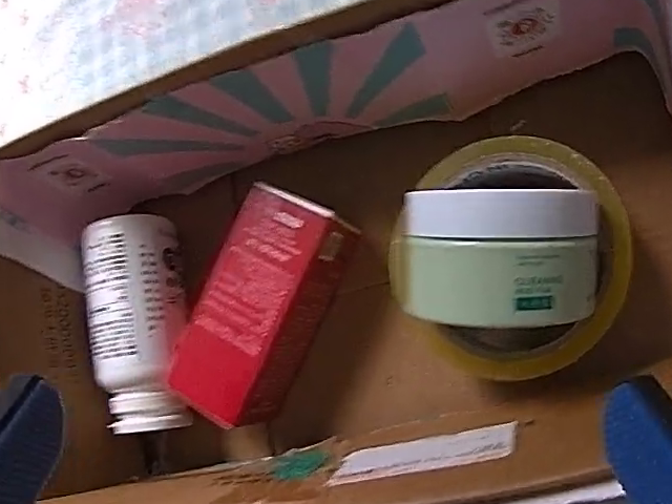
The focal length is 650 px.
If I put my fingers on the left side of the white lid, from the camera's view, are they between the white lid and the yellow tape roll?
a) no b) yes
a
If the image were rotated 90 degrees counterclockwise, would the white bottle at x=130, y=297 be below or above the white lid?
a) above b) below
b
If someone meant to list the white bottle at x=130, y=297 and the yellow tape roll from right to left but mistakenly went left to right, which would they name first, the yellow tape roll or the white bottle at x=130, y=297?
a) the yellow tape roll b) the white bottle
b
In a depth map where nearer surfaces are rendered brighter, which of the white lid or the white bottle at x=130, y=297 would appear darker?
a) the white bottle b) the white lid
a
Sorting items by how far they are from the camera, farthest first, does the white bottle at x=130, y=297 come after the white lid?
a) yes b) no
b
